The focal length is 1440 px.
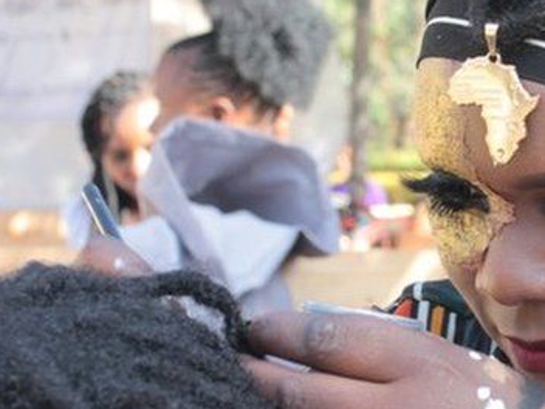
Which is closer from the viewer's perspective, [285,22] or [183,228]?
[183,228]

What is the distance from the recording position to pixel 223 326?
108cm

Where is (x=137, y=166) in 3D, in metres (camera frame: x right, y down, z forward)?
(-0.45, -0.13, 4.94)

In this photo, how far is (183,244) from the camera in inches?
133

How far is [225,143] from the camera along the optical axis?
3.62 m

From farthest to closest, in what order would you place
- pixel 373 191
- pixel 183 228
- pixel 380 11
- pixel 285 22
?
1. pixel 380 11
2. pixel 373 191
3. pixel 285 22
4. pixel 183 228

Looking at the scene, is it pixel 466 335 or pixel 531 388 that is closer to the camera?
pixel 531 388

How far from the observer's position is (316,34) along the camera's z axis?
179 inches

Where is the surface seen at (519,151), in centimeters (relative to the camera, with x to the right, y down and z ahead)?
(24, -5, 141)

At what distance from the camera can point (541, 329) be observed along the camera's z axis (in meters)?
1.43

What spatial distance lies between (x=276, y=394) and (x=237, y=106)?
327cm

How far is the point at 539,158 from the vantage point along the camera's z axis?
1404 millimetres

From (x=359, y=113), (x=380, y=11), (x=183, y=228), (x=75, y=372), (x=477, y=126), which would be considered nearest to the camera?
(x=75, y=372)

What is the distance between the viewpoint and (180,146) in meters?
3.57

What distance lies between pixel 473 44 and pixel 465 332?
1.26 ft

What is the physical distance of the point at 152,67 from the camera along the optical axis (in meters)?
7.22

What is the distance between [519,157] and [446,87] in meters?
0.12

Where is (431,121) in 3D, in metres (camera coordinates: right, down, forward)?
(0.17, -0.09, 1.52)

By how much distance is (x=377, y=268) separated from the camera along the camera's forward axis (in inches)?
149

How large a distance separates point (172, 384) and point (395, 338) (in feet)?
0.55

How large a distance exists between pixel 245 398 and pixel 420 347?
0.13 m

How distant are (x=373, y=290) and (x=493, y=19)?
2.35 metres

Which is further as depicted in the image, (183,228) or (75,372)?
(183,228)
